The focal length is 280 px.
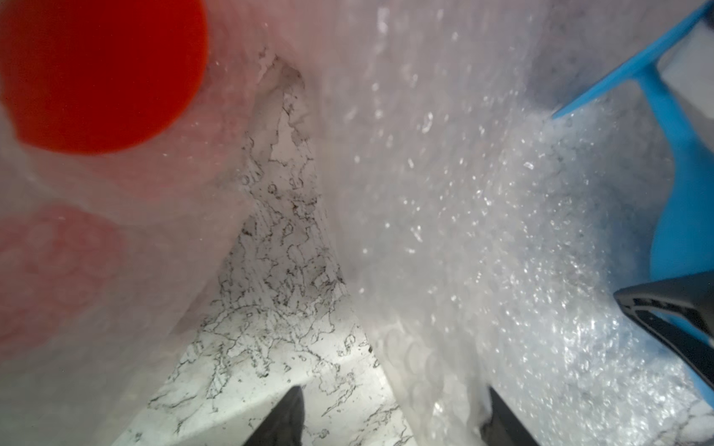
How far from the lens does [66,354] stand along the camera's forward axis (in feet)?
0.566

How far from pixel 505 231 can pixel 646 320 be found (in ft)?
0.270

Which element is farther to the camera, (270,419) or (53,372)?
(53,372)

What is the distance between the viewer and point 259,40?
6.28 inches

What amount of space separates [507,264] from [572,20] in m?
0.130

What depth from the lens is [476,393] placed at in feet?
0.261

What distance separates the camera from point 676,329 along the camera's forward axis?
11.5 cm

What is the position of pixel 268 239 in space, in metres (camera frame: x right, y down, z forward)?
(-0.048, 0.009, 0.164)

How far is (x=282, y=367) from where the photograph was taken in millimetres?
166

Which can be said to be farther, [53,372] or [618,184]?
[53,372]

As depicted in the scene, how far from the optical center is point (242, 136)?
0.162 meters

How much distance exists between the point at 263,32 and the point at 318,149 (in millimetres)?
62

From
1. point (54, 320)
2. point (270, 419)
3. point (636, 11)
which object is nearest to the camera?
point (270, 419)

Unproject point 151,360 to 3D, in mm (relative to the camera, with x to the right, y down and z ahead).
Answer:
(-116, 74, 170)

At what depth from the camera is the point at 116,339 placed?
0.171 metres

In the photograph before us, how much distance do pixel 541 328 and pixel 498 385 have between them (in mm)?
41

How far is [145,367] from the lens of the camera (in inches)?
6.71

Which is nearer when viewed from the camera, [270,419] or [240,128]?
[270,419]

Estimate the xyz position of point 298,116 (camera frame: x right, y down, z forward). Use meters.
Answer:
(-0.030, -0.053, 0.160)

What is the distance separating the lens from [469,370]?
6.17 inches

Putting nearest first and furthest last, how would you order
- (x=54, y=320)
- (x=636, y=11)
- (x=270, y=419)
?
(x=270, y=419) → (x=636, y=11) → (x=54, y=320)

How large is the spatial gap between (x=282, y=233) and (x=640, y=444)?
253mm
